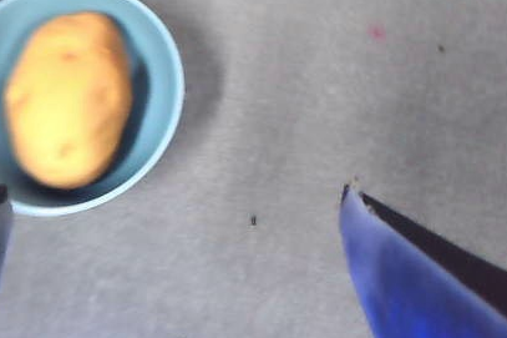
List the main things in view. Potato, blue bowl, gripper fingers, grey surface
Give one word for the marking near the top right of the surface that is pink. Spot
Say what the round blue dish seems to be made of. Smooth plastic or ceramic
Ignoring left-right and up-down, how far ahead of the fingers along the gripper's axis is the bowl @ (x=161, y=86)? 17.0 centimetres
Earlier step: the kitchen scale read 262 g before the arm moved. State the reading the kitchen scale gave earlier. 262 g
